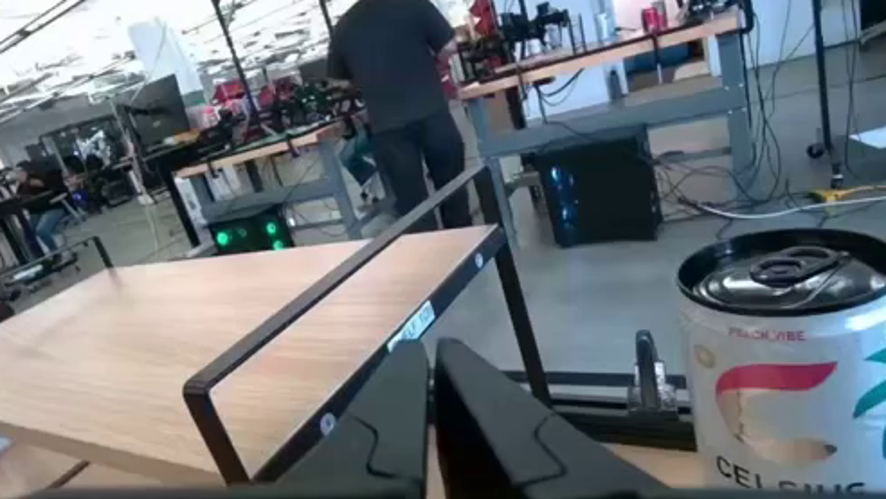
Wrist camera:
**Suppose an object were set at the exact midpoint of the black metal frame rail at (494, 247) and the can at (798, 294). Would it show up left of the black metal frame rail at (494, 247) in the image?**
No

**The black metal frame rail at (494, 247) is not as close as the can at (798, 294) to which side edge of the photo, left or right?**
Right

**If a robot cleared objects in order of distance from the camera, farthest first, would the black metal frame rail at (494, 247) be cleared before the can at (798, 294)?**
Yes

